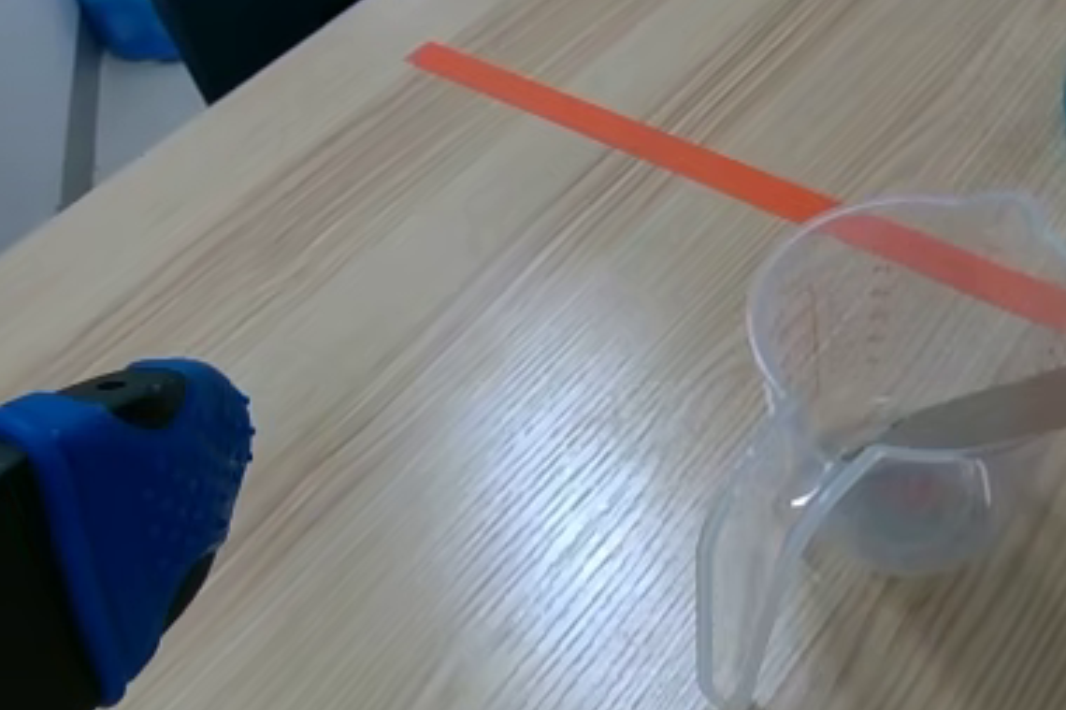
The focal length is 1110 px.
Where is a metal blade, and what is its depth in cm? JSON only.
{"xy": [1047, 402], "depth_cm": 26.1}
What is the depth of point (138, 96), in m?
1.94
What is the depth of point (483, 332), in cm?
43.0
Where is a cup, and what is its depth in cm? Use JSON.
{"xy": [904, 304], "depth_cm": 35.2}
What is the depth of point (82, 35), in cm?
195.7
